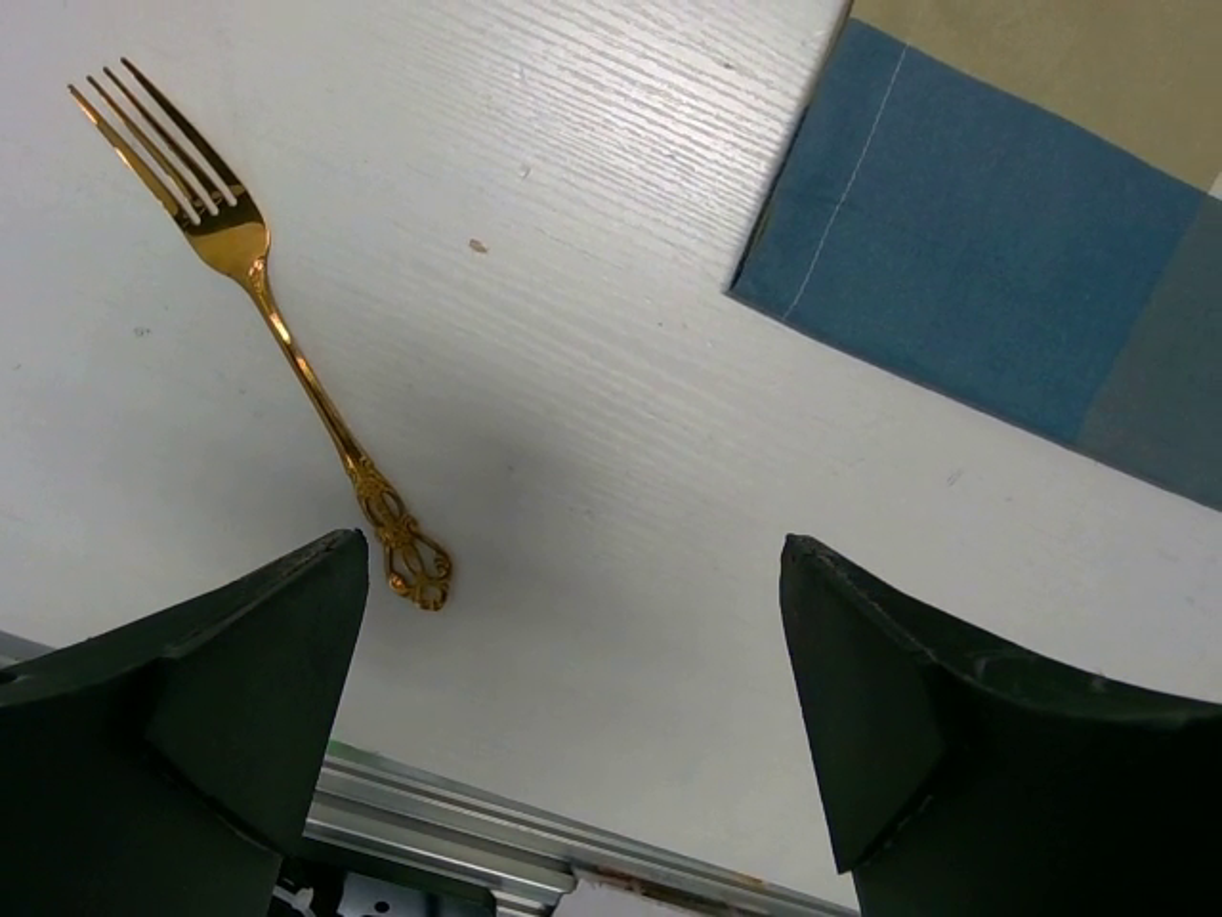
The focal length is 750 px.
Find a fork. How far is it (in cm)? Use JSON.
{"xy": [214, 211], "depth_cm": 24.9}
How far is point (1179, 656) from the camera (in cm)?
32.2
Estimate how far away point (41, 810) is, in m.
0.064
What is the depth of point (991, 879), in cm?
7.2
